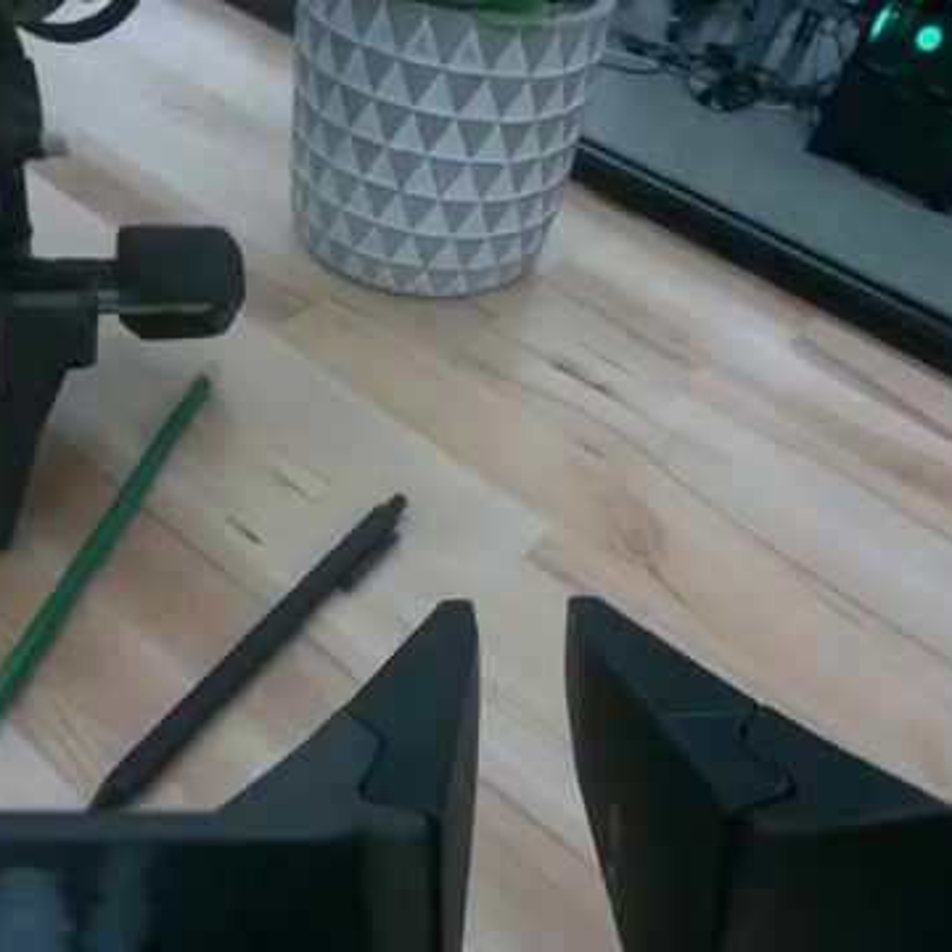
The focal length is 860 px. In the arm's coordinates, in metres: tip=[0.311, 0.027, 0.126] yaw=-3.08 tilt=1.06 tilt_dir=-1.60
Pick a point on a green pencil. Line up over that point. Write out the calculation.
Green pencil: at (17, 670)
Where the gripper would land: (379, 913)
Offset right in the image ≈ -0.109 m
Offset up in the image ≈ 0.061 m
Image right, in the arm's axes = (cos(yaw), sin(yaw)) = (cos(-3.08), sin(-3.08)) = (-0.998, -0.062)
Image up, in the arm's axes = (-sin(yaw), cos(yaw)) = (0.062, -0.998)
Move = offset right × image right + offset up × image up = -0.109 × (-0.998, -0.062) + 0.061 × (0.062, -0.998) = (0.113, -0.054) m
Target = tip + move = (0.311, 0.027) + (0.113, -0.054) = (0.424, -0.027) m
Distance to move = √(0.113² + (-0.054)²) = 0.125 m
Lined up to begin with (within 0.02 m)? 0.125 ≥ 0.02, so no
